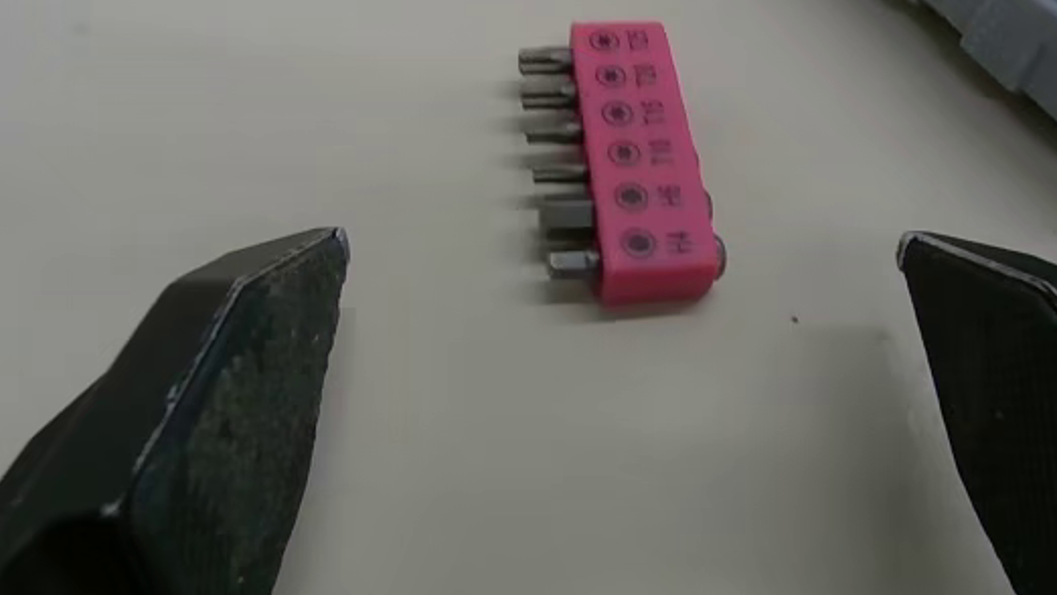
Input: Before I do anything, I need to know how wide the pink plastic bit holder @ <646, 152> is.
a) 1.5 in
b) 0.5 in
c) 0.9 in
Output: c
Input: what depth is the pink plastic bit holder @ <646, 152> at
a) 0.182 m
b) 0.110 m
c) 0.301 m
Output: b
